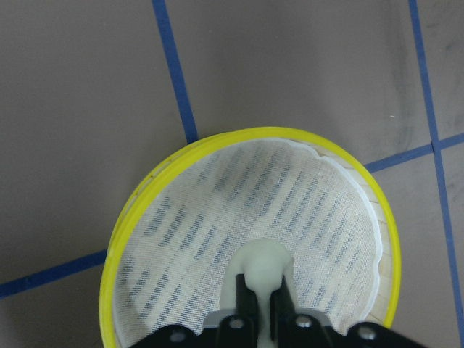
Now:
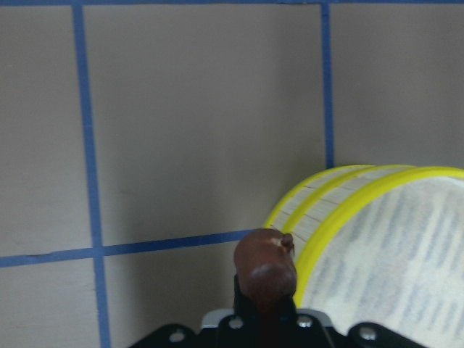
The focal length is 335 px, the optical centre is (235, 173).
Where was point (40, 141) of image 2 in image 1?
out of view
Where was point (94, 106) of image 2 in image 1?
out of view
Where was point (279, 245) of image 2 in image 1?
moved
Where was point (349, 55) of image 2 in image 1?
out of view
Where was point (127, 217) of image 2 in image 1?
out of view
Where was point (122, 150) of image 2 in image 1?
out of view
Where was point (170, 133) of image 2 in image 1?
out of view
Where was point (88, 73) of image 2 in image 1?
out of view
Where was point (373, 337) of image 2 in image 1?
on the gripper
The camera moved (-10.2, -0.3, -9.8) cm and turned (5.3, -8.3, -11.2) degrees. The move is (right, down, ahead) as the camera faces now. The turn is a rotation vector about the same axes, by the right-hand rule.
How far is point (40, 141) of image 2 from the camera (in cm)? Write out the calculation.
Match in image 1: out of view, so can't triangulate
Depth by eye ≈ 31.2 cm
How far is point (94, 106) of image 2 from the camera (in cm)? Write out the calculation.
Match in image 1: out of view, so can't triangulate
Depth by eye ≈ 31.8 cm
